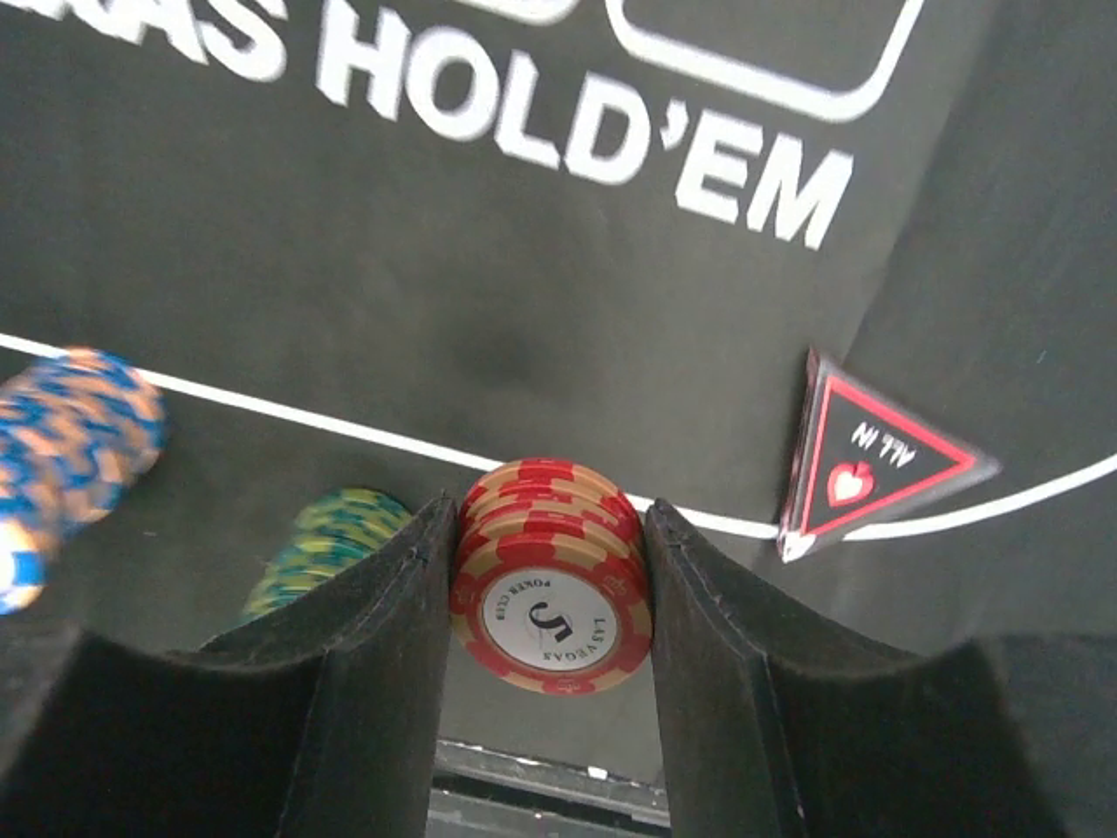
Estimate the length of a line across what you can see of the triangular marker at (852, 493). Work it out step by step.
True size: about 5.2 cm
Endpoints: (821, 546), (904, 409)
Size in the image = sqrt((904 - 821)^2 + (546 - 409)^2) = 160 px
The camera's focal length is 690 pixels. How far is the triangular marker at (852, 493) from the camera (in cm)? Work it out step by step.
Depth = focal length * true size / size in the image = 690 * 5.2 / 160 = 22.4 cm
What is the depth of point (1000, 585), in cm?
23.8
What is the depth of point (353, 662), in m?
0.071
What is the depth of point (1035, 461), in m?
0.216
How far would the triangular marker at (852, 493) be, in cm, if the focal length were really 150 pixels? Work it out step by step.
Depth = focal length * true size / size in the image = 150 * 5.2 / 160 = 4.9 cm
